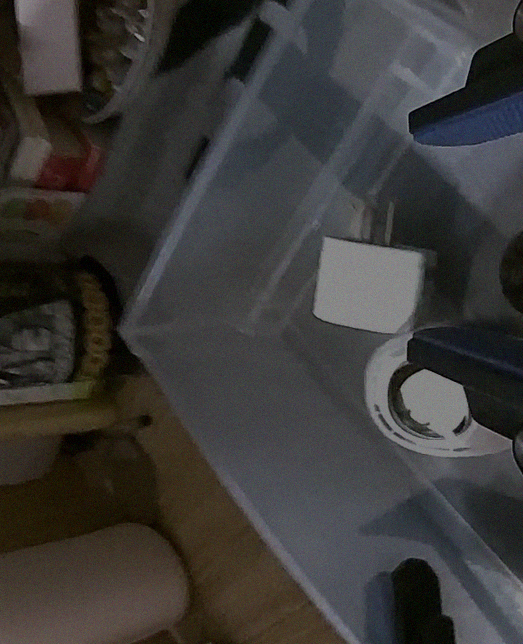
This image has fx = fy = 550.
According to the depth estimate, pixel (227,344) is 238 millimetres from the camera.
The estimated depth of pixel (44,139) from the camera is 277 millimetres.
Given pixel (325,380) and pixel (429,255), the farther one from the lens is pixel (325,380).
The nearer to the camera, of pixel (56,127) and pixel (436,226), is pixel (436,226).
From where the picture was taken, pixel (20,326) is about 260 millimetres away.
